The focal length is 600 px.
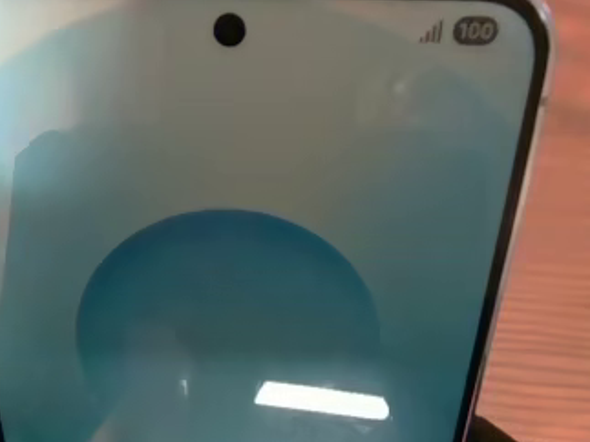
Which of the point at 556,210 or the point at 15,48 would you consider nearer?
the point at 15,48

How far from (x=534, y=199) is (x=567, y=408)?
7.6cm

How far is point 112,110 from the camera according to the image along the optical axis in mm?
68

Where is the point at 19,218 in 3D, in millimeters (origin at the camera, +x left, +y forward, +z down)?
(35, 71, 0)

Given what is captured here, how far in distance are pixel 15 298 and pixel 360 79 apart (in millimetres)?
52

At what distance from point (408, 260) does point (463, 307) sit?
1.0 cm

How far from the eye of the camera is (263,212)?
0.243 feet

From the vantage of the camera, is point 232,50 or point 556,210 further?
point 556,210

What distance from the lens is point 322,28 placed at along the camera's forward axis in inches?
2.71

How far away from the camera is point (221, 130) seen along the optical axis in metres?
0.07

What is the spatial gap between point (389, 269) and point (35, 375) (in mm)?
51

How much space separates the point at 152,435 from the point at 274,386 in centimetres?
2.0

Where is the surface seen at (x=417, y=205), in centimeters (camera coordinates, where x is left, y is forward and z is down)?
(-1.5, 7.5, -0.2)

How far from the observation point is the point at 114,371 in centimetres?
8.0

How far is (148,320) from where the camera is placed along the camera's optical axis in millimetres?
77

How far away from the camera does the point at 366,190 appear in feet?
0.24

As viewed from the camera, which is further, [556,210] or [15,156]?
[556,210]

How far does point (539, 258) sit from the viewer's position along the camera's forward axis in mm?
210

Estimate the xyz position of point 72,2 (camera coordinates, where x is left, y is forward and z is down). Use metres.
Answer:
(0.025, 0.064, -0.024)

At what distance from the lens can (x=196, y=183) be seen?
0.07m

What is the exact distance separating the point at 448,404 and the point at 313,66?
0.05m
